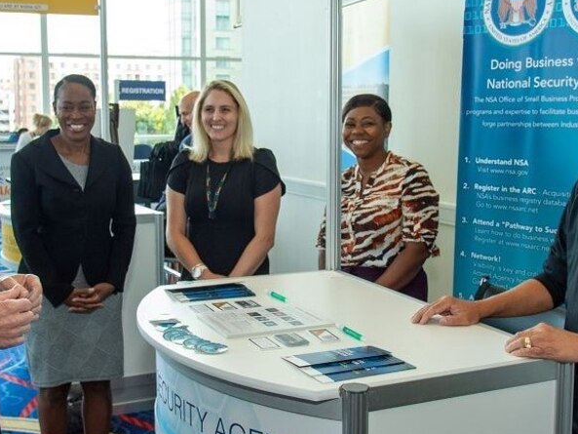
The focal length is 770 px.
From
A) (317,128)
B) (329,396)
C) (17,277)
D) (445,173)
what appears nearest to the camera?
(329,396)

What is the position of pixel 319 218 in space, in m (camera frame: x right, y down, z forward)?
(0.22, 0.01, 5.52)

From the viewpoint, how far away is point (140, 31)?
11.1 metres

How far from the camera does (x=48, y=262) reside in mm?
2895

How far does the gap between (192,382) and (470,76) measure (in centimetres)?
221

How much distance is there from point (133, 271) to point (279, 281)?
1684 millimetres

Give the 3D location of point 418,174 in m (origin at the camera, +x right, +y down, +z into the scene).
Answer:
(0.52, -0.17, 3.05)

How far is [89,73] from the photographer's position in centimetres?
1054

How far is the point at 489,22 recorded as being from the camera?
3273 mm

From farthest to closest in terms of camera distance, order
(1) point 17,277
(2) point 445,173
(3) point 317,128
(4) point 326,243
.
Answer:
(3) point 317,128
(2) point 445,173
(4) point 326,243
(1) point 17,277

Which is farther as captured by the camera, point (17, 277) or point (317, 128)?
point (317, 128)

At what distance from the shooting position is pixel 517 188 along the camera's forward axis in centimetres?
323

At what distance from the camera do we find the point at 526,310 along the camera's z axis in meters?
1.98

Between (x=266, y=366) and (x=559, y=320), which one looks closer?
(x=266, y=366)

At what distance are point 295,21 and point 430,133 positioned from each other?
2036 millimetres

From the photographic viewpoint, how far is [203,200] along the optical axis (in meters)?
2.83

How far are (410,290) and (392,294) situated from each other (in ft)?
3.01

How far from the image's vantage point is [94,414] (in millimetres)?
3082

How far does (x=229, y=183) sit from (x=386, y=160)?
0.70 m

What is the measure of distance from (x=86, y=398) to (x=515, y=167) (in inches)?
78.2

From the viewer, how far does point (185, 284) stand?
2.32 metres

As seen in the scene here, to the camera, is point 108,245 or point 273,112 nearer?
point 108,245

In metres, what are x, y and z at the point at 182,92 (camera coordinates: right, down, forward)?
(-1.58, -1.87, 11.45)
